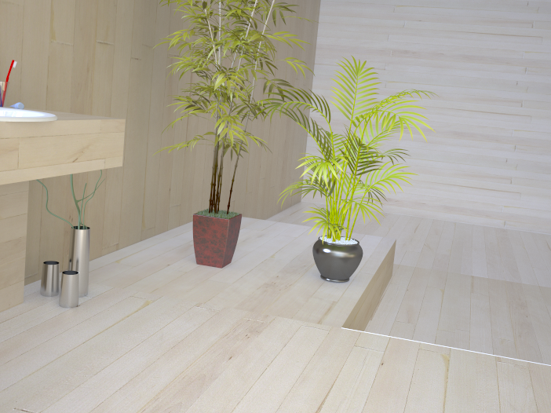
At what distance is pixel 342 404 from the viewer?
7.03 feet

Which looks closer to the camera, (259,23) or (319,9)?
(259,23)

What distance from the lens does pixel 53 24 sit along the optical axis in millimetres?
2947

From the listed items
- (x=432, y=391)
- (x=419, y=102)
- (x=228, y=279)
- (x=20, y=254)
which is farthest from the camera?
(x=419, y=102)

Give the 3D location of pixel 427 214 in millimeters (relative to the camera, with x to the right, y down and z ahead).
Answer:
(1644, 88, 7517)

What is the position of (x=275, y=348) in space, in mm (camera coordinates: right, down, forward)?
(2, 517, 2559)

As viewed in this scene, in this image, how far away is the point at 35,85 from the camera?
9.48ft

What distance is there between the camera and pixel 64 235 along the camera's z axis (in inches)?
129

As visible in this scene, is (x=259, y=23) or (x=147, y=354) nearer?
(x=147, y=354)

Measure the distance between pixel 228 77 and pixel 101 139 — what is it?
106cm

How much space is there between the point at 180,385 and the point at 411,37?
5.91 m

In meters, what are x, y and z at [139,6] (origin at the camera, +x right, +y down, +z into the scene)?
(-0.72, -1.06, 3.64)

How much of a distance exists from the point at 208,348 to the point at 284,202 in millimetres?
4712

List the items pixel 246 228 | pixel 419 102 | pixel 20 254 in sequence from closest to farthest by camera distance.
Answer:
1. pixel 20 254
2. pixel 246 228
3. pixel 419 102

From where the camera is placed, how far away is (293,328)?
9.16 feet

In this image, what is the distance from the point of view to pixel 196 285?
326 cm

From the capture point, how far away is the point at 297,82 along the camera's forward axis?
704cm

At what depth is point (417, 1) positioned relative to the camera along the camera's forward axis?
285 inches

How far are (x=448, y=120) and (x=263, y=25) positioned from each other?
259 cm

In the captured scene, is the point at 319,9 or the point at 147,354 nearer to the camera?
the point at 147,354

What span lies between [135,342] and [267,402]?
61cm

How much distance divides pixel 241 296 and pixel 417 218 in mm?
4604

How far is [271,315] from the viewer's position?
9.61 feet
